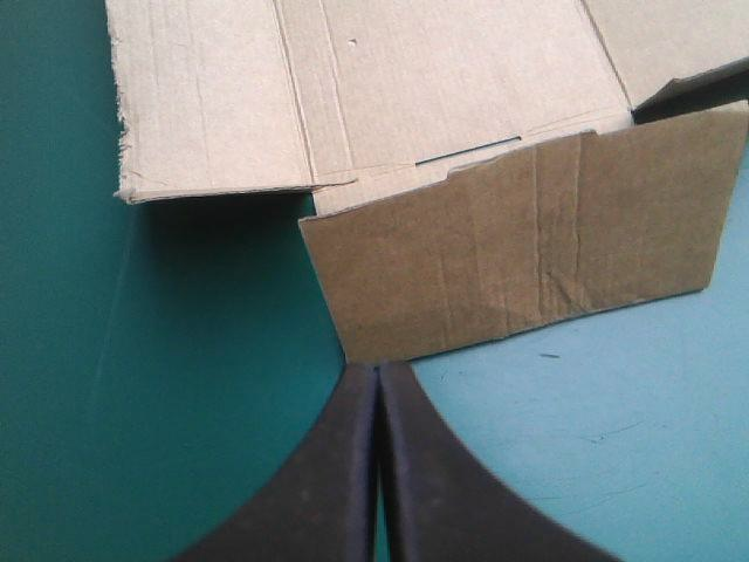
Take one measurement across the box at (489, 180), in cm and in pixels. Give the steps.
True span ≈ 26.8 cm
Opposite edges: (122, 180), (734, 180)
Span in the image = 734 - 122 = 612 px
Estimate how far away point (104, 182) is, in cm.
33.2
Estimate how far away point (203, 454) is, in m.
0.27
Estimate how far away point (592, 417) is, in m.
0.26
